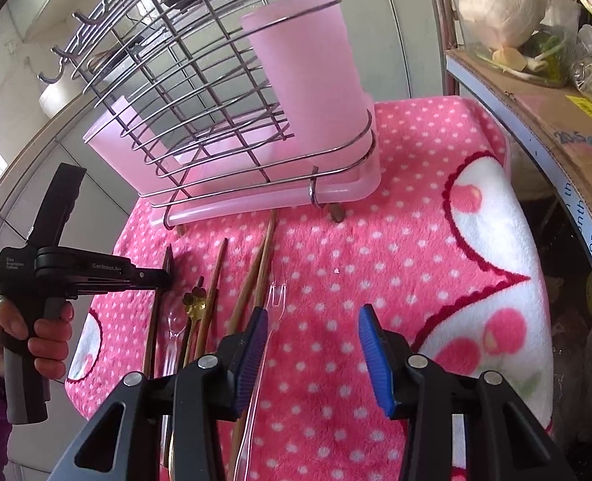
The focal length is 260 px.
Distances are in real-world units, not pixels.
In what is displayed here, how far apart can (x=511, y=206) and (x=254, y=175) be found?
216 mm

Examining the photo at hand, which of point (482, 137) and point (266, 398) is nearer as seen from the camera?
point (266, 398)

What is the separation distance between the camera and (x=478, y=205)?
0.170m

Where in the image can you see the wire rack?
(210,104)

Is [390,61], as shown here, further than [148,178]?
Yes

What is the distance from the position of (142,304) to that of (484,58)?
55.5 centimetres

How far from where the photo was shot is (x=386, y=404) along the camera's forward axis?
0.065 metres

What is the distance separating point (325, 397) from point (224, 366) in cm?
9.6

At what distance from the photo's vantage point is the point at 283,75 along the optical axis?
13.2 cm

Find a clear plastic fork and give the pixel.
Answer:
[276, 300]

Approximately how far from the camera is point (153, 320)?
0.740 feet

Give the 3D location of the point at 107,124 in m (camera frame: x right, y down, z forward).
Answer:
(-0.166, -0.101, 0.168)

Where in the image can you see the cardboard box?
[567, 126]

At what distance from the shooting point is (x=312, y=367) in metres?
0.158

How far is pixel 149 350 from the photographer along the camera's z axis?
0.204 m

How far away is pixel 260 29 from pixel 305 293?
17.4 centimetres

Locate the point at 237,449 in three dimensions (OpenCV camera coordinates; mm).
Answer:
(-44, 144, 136)

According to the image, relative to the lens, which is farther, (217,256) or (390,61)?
(390,61)

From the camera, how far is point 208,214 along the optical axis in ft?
0.801

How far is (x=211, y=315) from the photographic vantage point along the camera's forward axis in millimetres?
208
